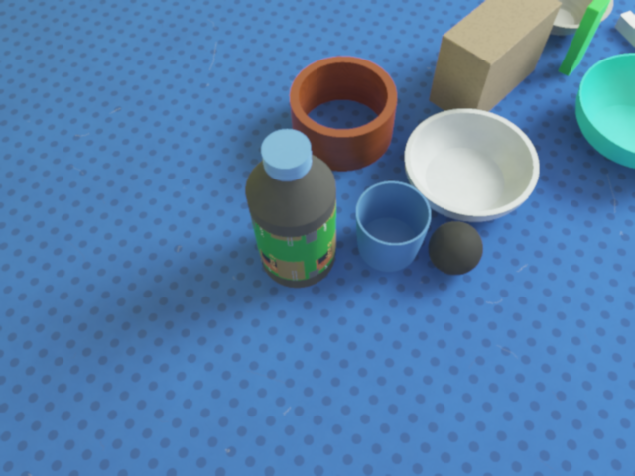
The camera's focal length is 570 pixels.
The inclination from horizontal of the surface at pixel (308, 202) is 57°.
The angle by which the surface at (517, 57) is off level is 90°.
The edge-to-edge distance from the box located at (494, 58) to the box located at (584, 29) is 2.2 centimetres.
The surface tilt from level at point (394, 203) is 86°.
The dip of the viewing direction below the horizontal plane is 61°.
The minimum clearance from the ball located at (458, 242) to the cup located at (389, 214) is 0.5 centimetres.
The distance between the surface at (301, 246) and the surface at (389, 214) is 11.0 centimetres.
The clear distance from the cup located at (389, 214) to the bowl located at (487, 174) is 1.2 centimetres.
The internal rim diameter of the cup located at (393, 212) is 5.3 centimetres.
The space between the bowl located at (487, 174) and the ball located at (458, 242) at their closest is 0.5 centimetres.
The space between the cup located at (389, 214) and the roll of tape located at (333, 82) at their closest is 5.2 centimetres.
